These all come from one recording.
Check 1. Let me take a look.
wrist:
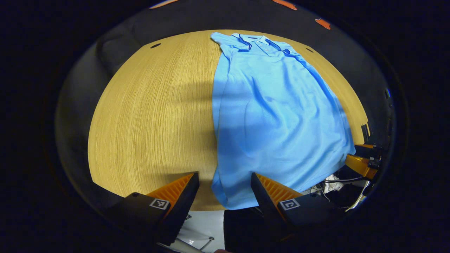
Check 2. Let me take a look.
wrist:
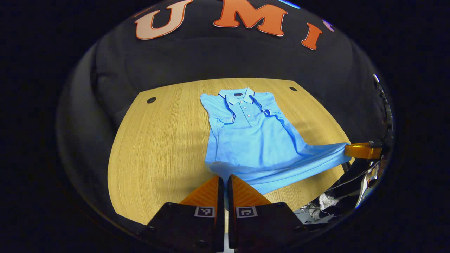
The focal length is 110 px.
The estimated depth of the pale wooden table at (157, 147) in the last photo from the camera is 32 cm.
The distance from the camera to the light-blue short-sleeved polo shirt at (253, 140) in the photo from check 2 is 35 cm.
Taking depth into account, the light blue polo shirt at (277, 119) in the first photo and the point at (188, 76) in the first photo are 20 cm apart.
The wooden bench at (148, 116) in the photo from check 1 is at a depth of 17 cm.
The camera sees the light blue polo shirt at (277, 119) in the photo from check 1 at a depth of 17 cm.
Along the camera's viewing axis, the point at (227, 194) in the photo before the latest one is 14 cm out.
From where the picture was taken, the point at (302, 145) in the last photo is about 32 cm away.
